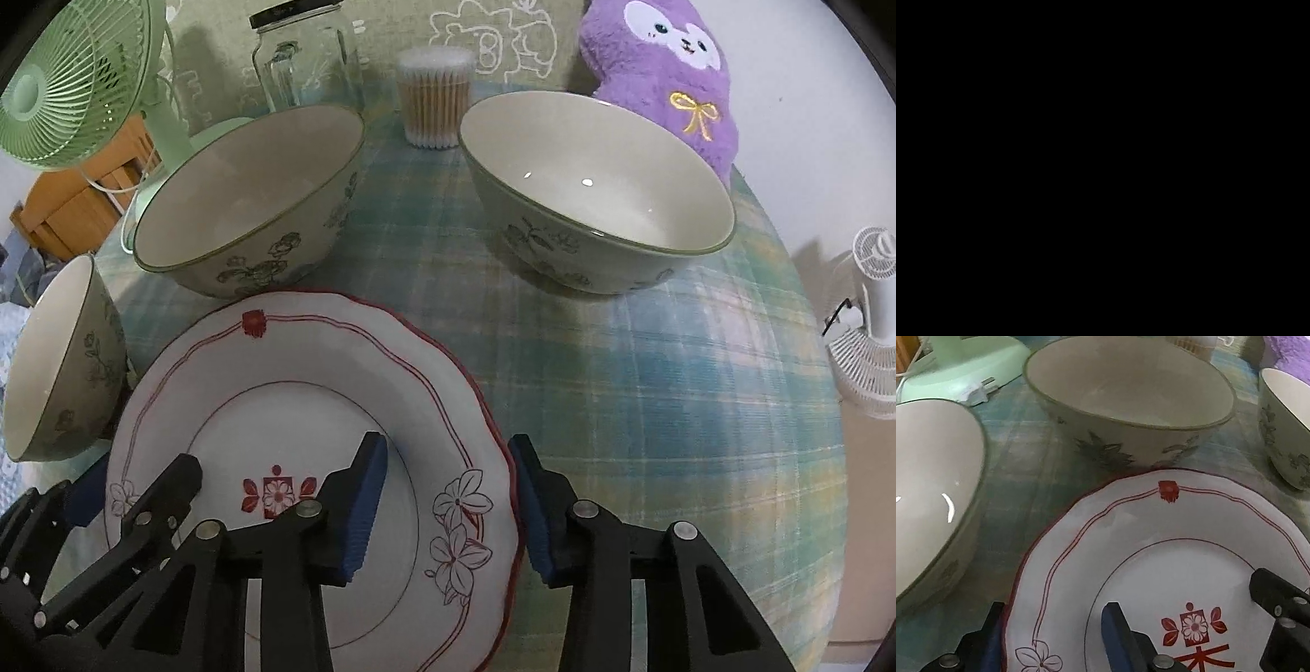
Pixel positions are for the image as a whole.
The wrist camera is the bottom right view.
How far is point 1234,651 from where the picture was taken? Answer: approximately 11.7cm
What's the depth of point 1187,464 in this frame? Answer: approximately 19.8cm
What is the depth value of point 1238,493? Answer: approximately 14.5cm
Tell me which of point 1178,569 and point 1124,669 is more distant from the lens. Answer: point 1178,569
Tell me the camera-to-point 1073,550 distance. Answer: approximately 12.1cm
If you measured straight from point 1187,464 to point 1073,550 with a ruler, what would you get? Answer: approximately 12.0cm
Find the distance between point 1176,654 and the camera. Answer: approximately 11.5cm
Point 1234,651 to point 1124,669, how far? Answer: approximately 8.0cm
